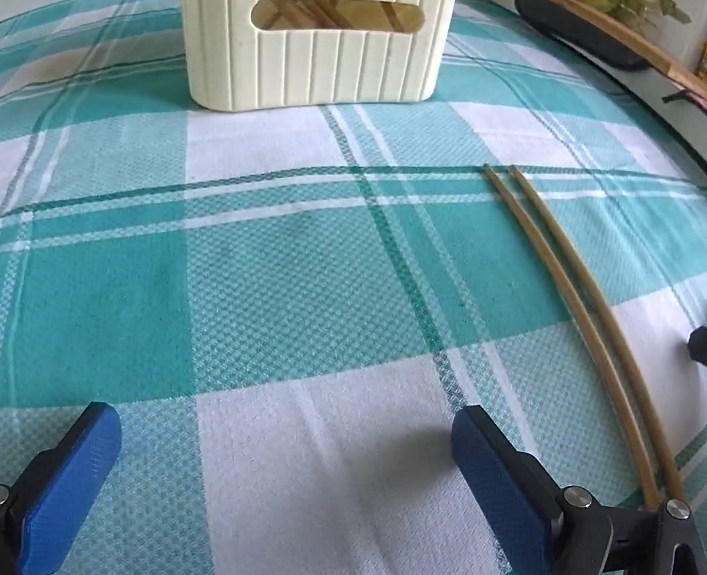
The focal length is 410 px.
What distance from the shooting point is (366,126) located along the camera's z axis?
0.725 ft

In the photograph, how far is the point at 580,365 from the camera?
0.469ft

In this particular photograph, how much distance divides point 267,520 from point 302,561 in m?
0.01

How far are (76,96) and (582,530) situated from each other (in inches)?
12.87

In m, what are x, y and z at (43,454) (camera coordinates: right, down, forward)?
(-0.070, 0.039, 0.069)

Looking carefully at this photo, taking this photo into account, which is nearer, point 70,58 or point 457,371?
point 457,371

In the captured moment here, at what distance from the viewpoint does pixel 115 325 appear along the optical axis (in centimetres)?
12.0

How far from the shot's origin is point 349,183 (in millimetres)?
183

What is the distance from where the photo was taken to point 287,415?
0.11 meters

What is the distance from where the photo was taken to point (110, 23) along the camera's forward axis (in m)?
0.32

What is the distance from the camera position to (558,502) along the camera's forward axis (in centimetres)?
7.0

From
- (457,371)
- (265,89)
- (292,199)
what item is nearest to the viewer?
(457,371)

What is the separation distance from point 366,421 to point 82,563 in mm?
93

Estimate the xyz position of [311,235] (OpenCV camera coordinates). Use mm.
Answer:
(-16, -20, 159)

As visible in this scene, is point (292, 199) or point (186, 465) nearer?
point (186, 465)

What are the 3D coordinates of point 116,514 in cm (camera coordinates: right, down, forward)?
(-6.2, 6.2, 8.5)

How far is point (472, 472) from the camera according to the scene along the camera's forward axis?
10.0cm

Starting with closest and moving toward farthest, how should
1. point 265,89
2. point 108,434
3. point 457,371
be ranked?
point 108,434, point 457,371, point 265,89

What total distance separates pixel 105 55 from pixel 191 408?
317mm

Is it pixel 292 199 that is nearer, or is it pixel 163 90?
pixel 292 199

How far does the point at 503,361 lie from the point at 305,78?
17.7cm

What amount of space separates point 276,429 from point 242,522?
2.9cm

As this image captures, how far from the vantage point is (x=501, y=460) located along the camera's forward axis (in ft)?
0.28
